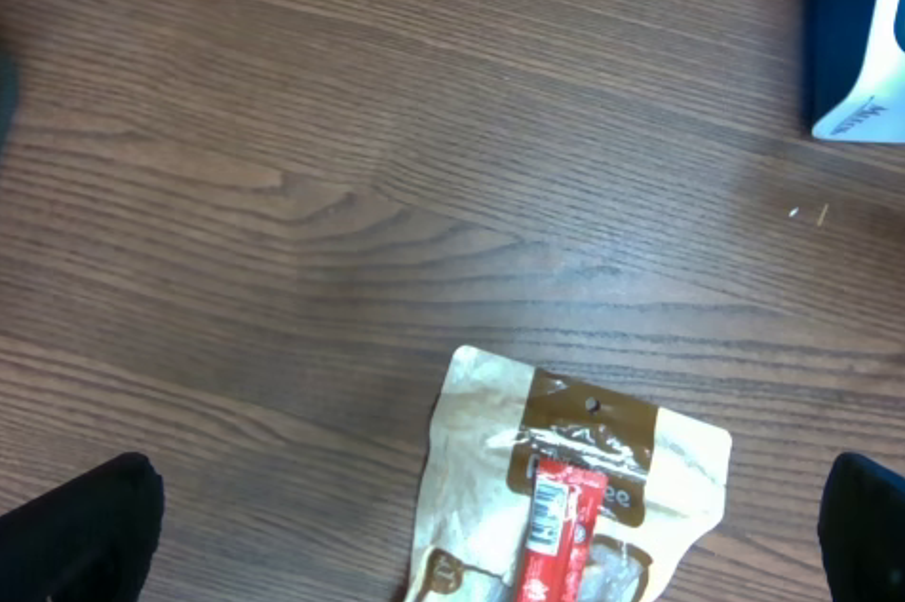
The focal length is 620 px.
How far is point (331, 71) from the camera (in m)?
0.335
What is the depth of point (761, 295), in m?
0.335
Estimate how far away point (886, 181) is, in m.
0.339
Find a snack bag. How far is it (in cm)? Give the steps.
Position in the image: (523, 416)
Endpoints: (422, 477), (714, 526)
Span in pixels = sqrt((714 - 422)^2 + (526 - 477)^2) = 296 px
Real span ≈ 15.3 cm
Distance = focal length * real span / span in pixels = 620 * 15.3 / 296 = 32.0 cm
